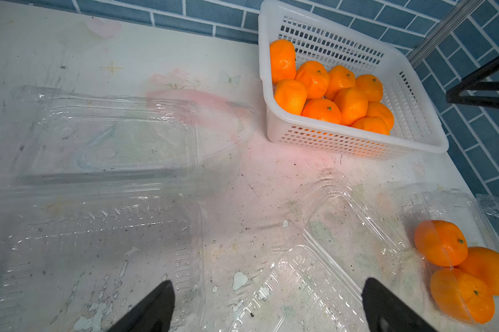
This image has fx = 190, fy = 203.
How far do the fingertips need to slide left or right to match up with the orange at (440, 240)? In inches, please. 11.1in right
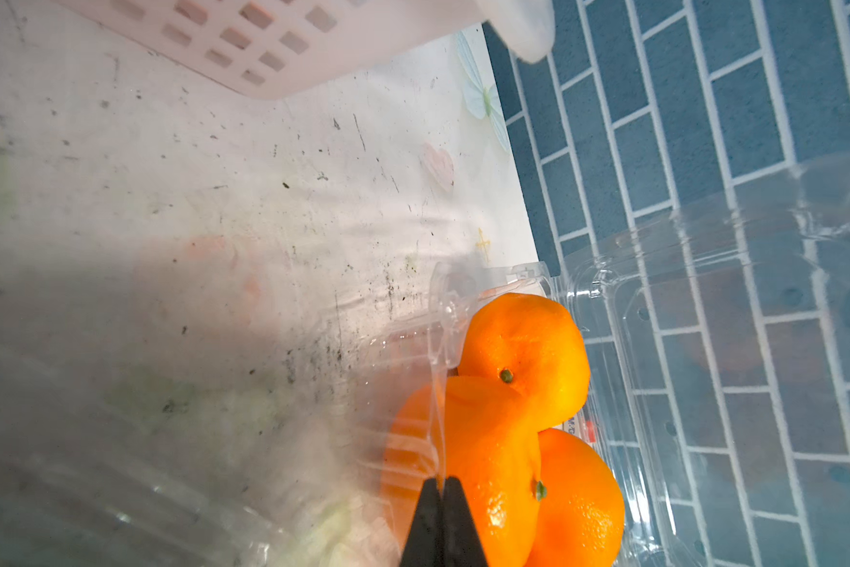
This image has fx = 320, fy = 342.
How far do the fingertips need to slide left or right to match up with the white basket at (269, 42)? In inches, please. 2.1in left
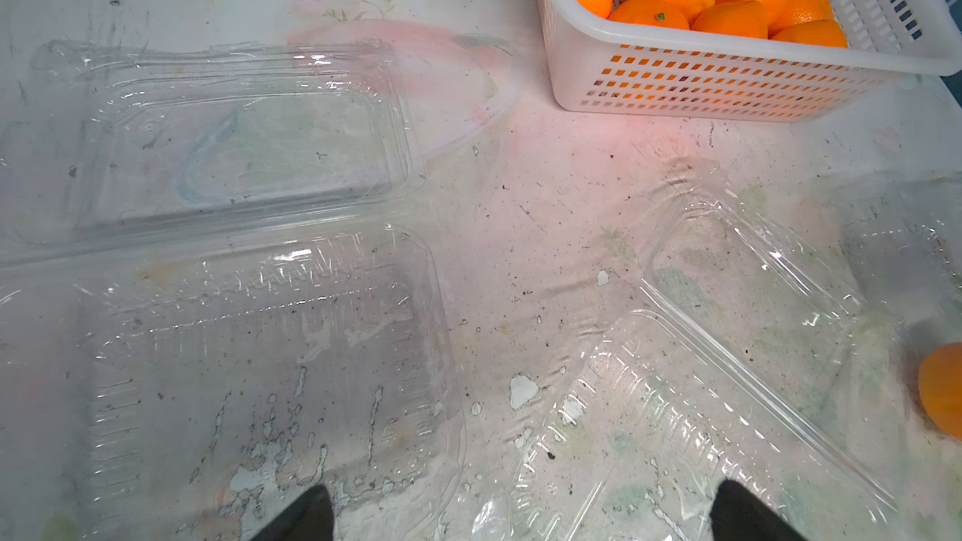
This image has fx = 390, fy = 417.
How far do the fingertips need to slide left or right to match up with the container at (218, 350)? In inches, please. 7.0in left
